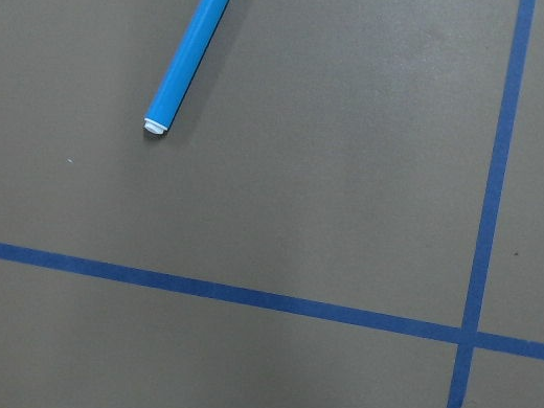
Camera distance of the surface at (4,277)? The surface at (4,277) sits about 12.4 inches away.
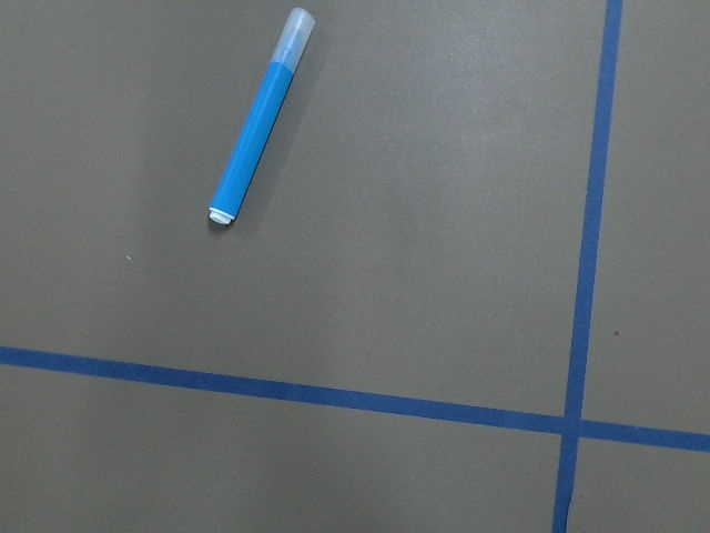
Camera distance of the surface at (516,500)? The surface at (516,500) sits about 11.5 inches away.
